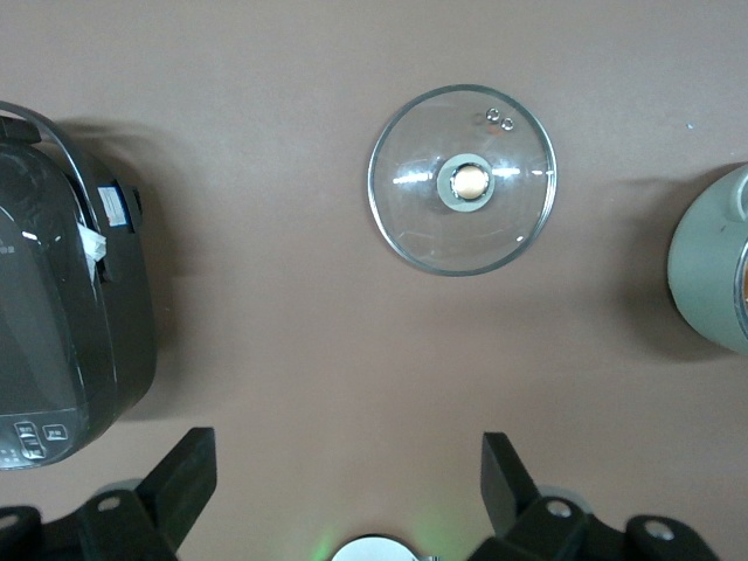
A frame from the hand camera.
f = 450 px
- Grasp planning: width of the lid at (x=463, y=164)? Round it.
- 24 cm.
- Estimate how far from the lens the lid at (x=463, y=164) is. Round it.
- 53 cm.
